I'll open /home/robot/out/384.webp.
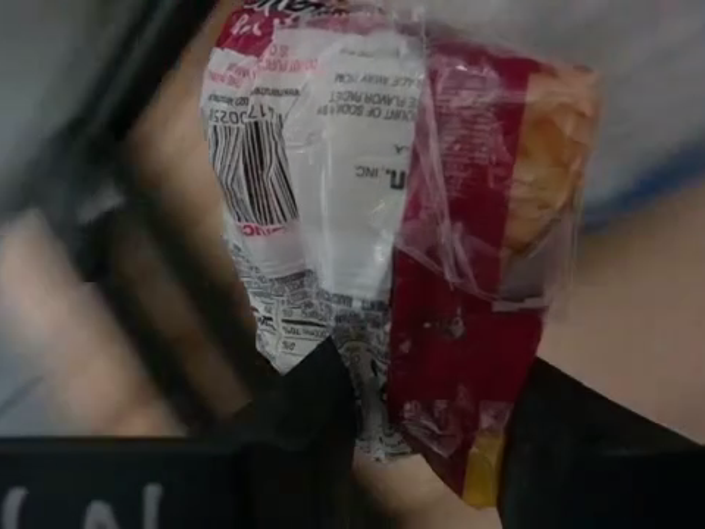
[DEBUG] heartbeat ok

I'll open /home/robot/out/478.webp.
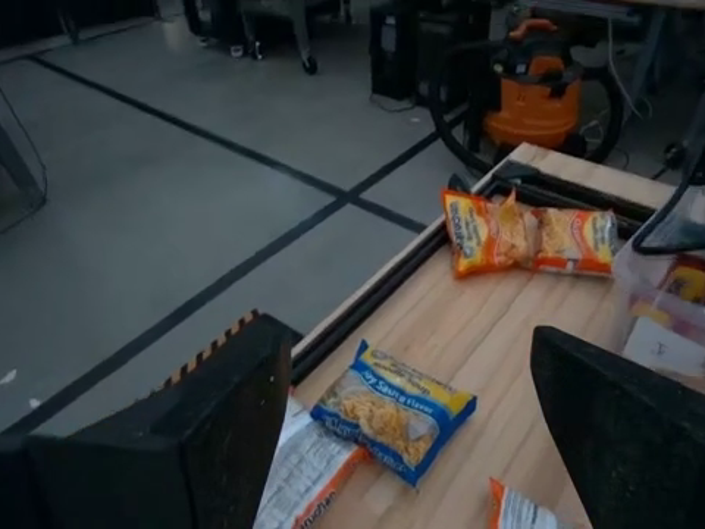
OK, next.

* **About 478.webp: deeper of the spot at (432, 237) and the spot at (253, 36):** the spot at (253, 36)
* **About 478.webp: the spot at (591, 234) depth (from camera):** 63.1 cm
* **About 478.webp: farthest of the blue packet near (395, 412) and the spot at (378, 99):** the spot at (378, 99)
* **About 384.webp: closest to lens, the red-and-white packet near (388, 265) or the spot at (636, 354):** the red-and-white packet near (388, 265)
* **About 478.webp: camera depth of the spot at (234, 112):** 318.1 cm
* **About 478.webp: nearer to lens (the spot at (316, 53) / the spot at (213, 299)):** the spot at (213, 299)
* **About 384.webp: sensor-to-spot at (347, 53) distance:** 7.9 cm
